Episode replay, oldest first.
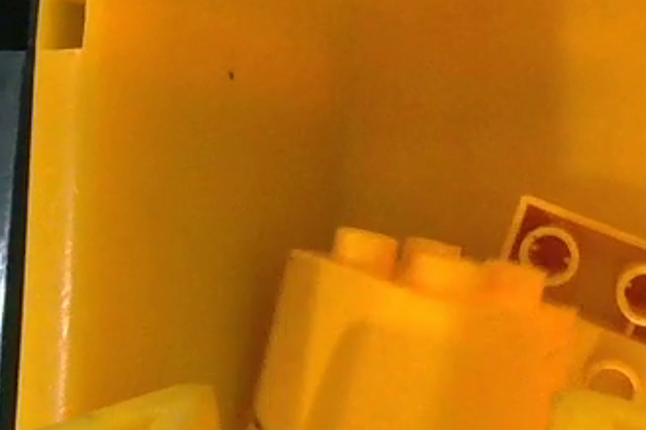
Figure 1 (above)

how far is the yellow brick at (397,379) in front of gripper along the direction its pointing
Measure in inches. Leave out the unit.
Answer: 0.3
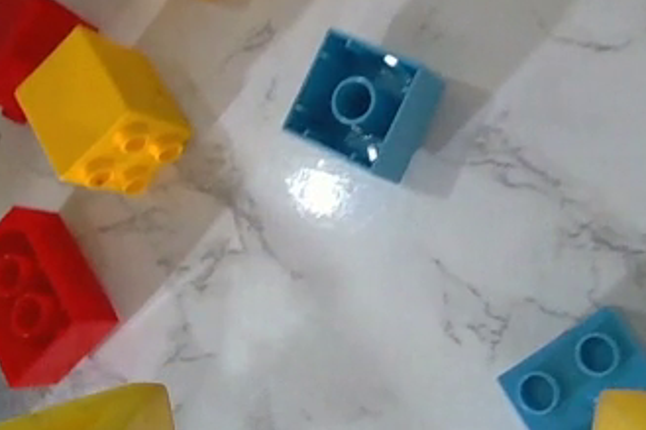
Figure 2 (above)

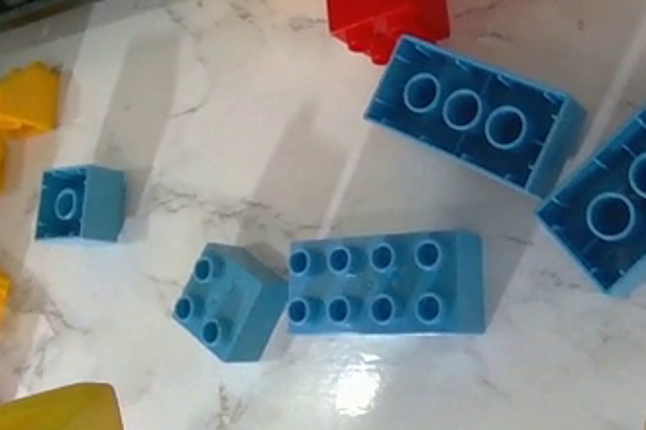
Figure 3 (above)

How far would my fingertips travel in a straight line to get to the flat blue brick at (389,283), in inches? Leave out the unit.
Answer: 5.9
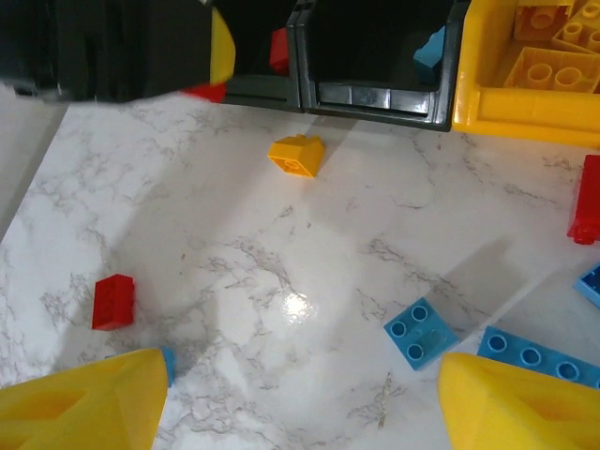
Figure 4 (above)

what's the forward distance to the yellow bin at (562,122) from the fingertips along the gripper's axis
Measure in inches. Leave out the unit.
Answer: 5.8
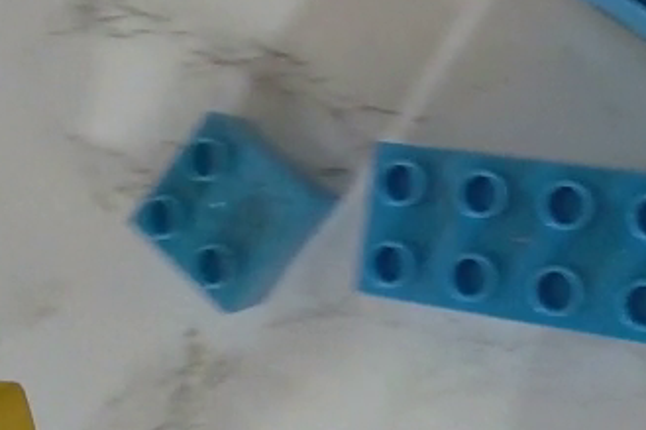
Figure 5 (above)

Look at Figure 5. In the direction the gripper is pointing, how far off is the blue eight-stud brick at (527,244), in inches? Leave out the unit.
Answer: 2.2
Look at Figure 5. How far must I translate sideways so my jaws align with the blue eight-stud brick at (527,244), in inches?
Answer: right: 1.1
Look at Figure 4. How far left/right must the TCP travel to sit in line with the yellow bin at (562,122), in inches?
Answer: right: 5.9
